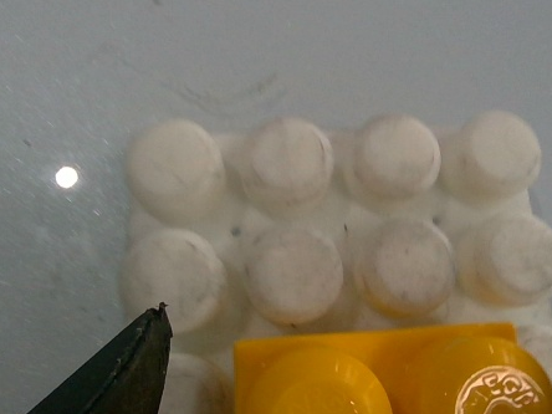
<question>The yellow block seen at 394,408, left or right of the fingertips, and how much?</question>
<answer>0.007 metres right</answer>
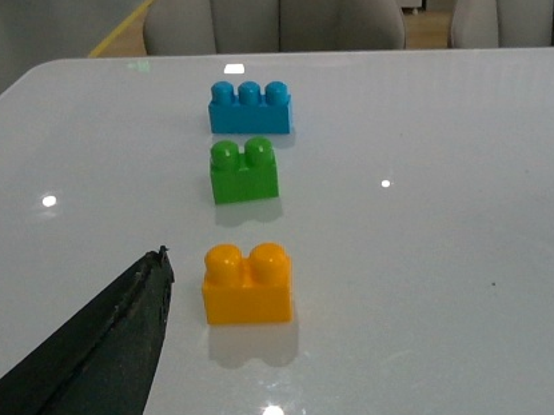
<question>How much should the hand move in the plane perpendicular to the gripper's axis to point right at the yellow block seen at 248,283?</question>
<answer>0.062 metres left; 0.214 metres down</answer>
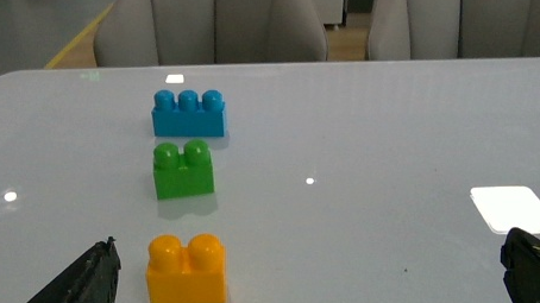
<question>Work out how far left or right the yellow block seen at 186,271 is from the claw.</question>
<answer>0.063 metres left</answer>
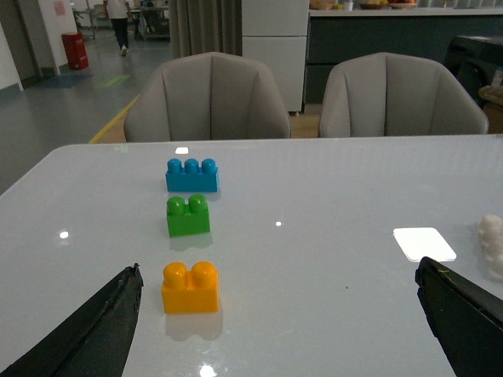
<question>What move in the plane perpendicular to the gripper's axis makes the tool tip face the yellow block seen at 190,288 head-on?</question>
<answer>0.063 metres left; 0.215 metres down</answer>
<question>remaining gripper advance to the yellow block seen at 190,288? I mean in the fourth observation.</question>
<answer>~0.196 metres</answer>
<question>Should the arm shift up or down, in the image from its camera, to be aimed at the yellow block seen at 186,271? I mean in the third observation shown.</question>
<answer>down</answer>
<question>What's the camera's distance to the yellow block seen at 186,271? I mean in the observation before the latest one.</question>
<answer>~0.378 metres</answer>
